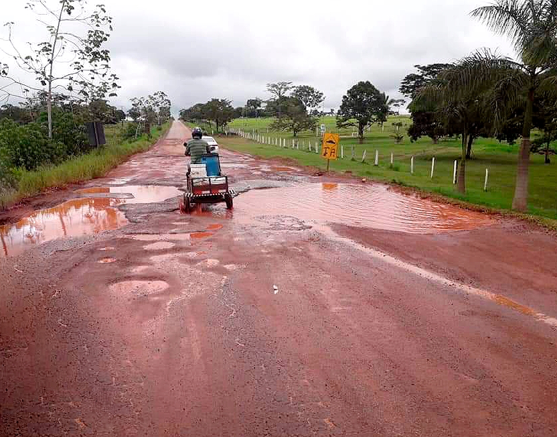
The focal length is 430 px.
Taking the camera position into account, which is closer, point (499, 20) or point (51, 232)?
point (51, 232)

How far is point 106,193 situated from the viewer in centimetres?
1437

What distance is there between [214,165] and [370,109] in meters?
38.3

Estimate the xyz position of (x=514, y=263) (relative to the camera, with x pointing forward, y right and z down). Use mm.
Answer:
(7184, 3926, 740)

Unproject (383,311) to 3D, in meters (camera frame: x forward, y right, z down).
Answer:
(5.19, 1.26, 1.11)

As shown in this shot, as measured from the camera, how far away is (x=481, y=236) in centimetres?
897

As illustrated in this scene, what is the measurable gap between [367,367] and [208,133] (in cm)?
6309

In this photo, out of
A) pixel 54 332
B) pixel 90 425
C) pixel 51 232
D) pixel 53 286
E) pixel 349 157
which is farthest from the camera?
pixel 349 157

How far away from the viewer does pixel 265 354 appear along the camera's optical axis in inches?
165

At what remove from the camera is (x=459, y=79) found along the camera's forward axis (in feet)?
40.8

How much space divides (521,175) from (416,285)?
8742mm

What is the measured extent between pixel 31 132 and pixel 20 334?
1647cm

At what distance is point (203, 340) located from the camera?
4464mm

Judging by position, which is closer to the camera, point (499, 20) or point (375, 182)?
point (499, 20)

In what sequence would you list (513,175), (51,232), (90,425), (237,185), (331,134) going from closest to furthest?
(90,425), (51,232), (237,185), (331,134), (513,175)

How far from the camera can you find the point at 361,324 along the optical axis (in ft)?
15.8

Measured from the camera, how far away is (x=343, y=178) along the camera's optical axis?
18.2 meters

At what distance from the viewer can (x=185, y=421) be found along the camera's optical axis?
128 inches

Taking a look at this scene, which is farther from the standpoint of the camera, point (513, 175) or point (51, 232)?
point (513, 175)

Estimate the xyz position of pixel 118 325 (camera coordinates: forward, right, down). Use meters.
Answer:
(4.77, -1.77, 1.18)

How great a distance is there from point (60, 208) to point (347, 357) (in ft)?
33.7

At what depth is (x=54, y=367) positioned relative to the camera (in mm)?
3985

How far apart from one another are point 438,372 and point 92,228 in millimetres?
7852
